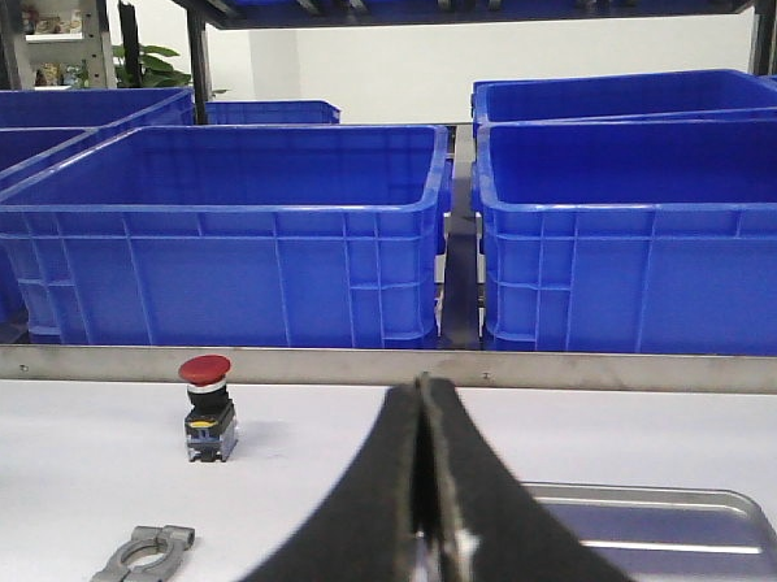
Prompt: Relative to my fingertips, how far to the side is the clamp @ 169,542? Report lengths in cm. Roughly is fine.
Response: left 15

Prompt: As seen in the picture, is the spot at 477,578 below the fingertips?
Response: yes

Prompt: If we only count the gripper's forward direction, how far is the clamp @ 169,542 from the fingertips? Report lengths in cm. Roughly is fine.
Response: 21

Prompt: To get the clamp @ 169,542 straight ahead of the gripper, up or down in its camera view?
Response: down

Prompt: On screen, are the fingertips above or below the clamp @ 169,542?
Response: above

